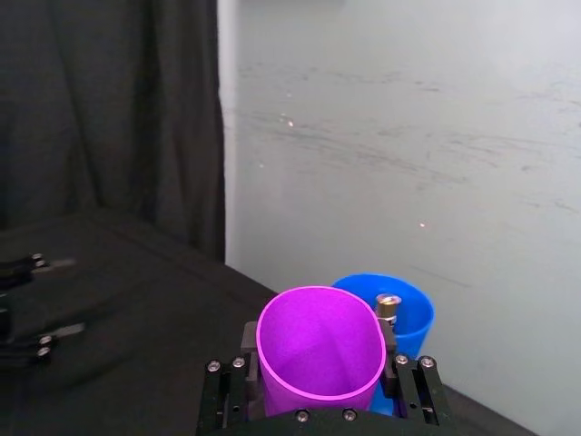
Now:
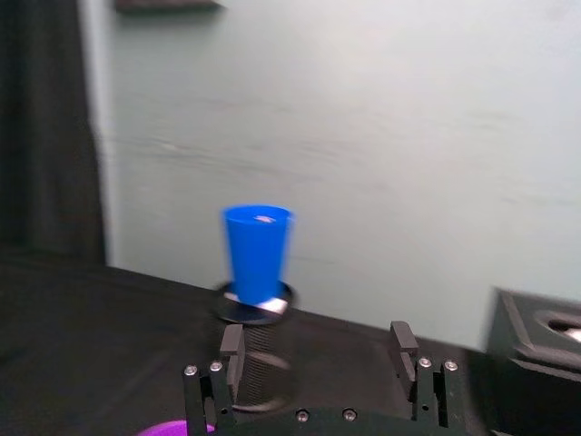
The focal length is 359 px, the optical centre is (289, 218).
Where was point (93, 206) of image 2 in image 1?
[213, 181]
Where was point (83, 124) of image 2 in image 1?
[207, 97]
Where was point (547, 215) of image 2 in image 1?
out of view
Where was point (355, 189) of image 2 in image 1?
[519, 202]
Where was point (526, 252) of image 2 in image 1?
out of view
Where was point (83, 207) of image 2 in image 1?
[203, 181]
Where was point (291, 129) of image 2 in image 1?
[439, 115]
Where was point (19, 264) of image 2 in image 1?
[138, 246]
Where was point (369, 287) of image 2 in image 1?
[516, 327]
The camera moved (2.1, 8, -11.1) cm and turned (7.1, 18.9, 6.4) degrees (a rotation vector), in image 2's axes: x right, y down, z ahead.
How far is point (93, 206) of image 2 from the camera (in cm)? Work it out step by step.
In image 1: (213, 181)
Lens distortion: small
Corrected for the turn = (213, 181) rotated by (-7.1, -18.9, -6.4) degrees = (74, 241)
Parallax in y = 241 - 206 = 35 px
Pixels from centre = 241 - 218 = 23 px
Depth = (focal length * move down - pixels from centre * move ahead) / parallax = (359 * 8 - 23 * (-11.1)) / 35 = (2872 - (-255.3)) / 35 = 3127.3 / 35 = 89.4 cm
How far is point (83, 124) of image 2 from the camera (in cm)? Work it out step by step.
In image 1: (207, 97)
Lens distortion: small
Corrected for the turn = (207, 97) rotated by (-7.1, -18.9, -6.4) degrees = (60, 149)
Parallax in y = 149 - 124 = 25 px
Pixels from centre = 149 - 218 = -69 px
Depth = (focal length * move down - pixels from centre * move ahead) / parallax = (359 * 8 - (-69) * (-11.1)) / 25 = (2872 - 765.9) / 25 = 2106.1 / 25 = 84.2 cm
